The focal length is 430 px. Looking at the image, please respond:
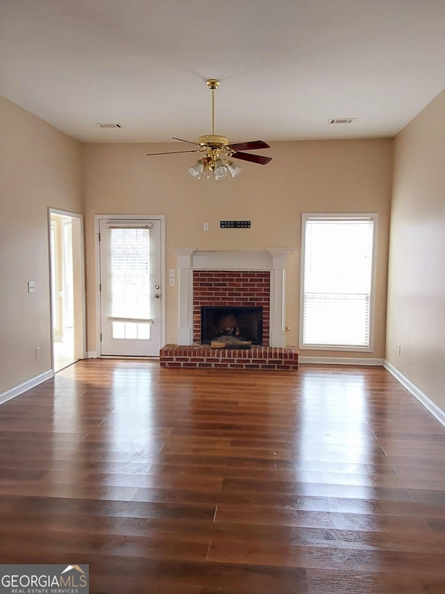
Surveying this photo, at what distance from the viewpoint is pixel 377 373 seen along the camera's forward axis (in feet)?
18.7

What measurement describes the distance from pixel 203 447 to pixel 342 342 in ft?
11.1

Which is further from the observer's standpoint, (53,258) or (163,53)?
(53,258)

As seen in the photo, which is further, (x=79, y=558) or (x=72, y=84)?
(x=72, y=84)

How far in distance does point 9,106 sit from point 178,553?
4437 millimetres

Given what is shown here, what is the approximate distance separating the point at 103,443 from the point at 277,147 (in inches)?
176

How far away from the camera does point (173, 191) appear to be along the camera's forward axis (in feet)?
20.4

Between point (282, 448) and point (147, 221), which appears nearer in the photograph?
point (282, 448)

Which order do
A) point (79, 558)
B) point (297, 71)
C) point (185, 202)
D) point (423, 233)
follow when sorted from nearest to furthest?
1. point (79, 558)
2. point (297, 71)
3. point (423, 233)
4. point (185, 202)

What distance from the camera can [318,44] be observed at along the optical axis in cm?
326

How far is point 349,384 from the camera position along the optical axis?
16.9 ft

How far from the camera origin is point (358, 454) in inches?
130

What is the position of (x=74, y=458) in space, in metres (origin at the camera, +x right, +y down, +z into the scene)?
(-1.10, 1.19, 3.21)

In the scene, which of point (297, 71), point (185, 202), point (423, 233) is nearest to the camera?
point (297, 71)

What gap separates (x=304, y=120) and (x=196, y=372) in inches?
132

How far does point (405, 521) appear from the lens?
247 cm

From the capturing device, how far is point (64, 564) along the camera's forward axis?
2.10 metres

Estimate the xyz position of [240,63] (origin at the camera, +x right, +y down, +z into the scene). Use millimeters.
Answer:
(146, -1916, 3576)

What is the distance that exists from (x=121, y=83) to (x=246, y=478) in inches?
140

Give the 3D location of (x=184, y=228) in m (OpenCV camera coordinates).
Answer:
(-0.55, -0.99, 6.26)

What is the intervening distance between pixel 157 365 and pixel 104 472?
3.07 metres

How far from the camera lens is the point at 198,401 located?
14.8ft

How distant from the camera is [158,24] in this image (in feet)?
9.78
